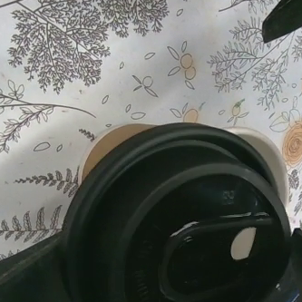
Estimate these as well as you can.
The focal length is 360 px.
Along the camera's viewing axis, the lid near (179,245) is 11cm out.
